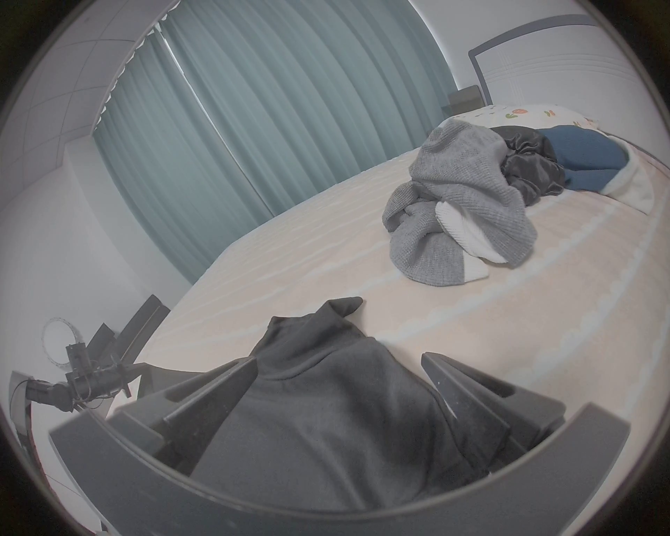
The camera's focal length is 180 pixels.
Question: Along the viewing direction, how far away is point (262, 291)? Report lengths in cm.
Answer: 35.9cm

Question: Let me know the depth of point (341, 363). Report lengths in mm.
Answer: 143mm

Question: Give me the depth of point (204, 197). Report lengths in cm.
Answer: 137.4cm

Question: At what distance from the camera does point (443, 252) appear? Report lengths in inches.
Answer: 7.1in

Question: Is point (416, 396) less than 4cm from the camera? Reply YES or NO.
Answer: NO

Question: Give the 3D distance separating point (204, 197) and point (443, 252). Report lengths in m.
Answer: 1.887m

